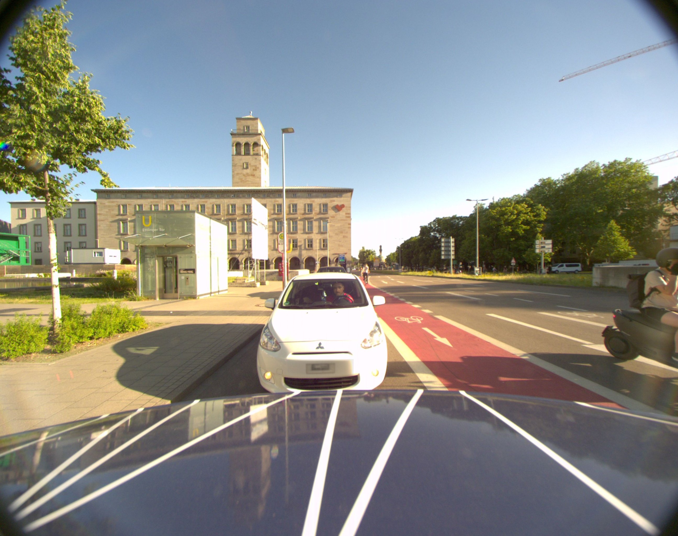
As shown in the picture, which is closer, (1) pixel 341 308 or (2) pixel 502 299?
(1) pixel 341 308

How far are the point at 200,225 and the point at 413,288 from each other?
14071 mm

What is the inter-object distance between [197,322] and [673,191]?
8584 cm

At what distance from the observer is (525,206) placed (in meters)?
51.7

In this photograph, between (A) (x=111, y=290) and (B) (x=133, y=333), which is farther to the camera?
(A) (x=111, y=290)

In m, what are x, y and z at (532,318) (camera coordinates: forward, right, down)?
(7.11, 5.73, 1.44)

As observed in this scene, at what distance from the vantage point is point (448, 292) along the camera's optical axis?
1417 cm

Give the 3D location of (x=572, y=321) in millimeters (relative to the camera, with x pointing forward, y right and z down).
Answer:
(6580, 6425, 1397)

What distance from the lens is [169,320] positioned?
7.37 metres

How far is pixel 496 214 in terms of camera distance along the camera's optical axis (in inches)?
2091

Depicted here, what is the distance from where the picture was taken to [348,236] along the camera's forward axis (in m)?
56.1

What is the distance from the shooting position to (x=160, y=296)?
458 inches

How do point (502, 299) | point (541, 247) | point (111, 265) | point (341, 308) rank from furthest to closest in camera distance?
point (111, 265) > point (541, 247) > point (502, 299) > point (341, 308)

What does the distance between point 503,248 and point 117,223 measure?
87.0m

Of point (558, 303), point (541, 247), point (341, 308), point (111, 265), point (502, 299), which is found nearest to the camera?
point (341, 308)

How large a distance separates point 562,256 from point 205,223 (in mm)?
98310

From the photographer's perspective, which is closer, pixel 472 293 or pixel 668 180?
pixel 472 293

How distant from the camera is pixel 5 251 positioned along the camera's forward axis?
45056 mm

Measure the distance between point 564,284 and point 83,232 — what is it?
8949 centimetres

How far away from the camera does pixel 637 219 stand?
4979 centimetres

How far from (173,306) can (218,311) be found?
2828 millimetres

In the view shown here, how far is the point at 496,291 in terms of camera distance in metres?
13.8

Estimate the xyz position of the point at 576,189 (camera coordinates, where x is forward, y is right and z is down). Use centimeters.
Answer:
(5835, 5795, -1975)
